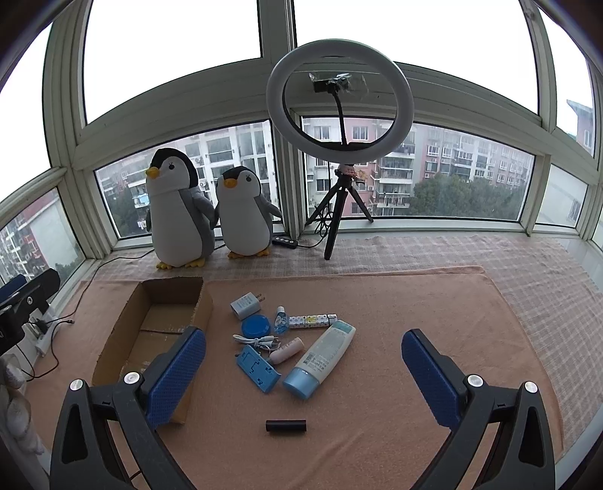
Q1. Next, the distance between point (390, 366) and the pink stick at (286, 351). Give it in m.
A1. 0.159 meters

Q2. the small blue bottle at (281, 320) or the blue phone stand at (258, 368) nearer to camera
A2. the blue phone stand

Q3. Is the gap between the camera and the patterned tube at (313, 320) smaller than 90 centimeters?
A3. yes

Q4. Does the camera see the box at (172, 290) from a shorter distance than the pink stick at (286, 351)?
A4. no

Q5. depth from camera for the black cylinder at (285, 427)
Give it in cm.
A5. 23.6 centimeters

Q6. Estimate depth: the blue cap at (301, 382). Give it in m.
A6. 0.274 meters

